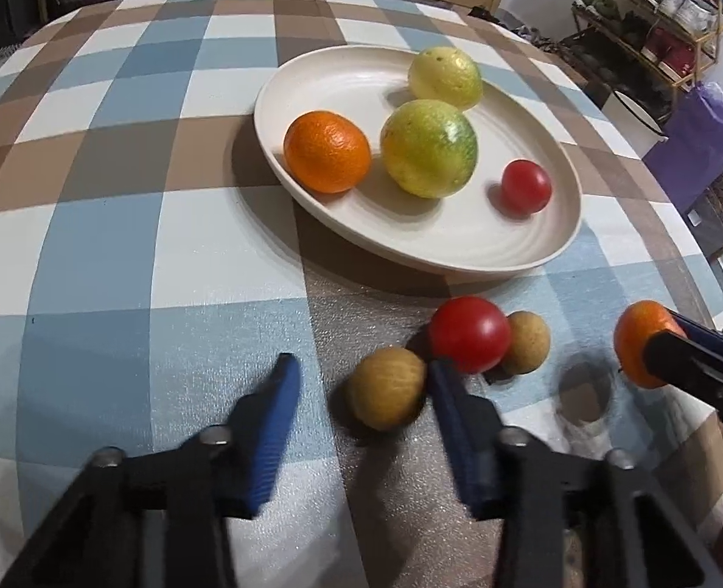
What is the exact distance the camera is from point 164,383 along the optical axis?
12.3cm

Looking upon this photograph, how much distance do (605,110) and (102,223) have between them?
4.612 ft

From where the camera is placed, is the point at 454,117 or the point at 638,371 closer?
the point at 638,371

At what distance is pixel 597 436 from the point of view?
0.148 metres

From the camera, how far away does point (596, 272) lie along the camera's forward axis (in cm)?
20.2

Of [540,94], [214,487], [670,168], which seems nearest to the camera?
[214,487]

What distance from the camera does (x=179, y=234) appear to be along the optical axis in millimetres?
154

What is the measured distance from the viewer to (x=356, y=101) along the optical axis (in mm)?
223

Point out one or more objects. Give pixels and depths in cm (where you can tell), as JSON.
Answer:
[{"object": "small red tomato", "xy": [526, 186], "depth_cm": 18.5}, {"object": "cream oval plate", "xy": [497, 246], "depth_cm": 18.7}, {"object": "shoe rack", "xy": [661, 8]}]

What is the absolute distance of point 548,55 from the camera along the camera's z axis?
3.997 ft

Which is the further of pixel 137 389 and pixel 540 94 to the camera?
pixel 540 94

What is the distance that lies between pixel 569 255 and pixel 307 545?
0.206 metres

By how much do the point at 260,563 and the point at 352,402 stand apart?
68mm

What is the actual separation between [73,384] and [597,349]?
0.812 feet

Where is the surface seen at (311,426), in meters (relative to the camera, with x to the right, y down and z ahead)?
(-0.018, 0.048, 0.129)

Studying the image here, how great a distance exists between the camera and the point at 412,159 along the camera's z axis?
0.157m

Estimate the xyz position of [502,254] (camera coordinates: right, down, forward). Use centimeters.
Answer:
(7.3, -2.0, 18.4)

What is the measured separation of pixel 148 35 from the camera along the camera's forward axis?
24.1cm
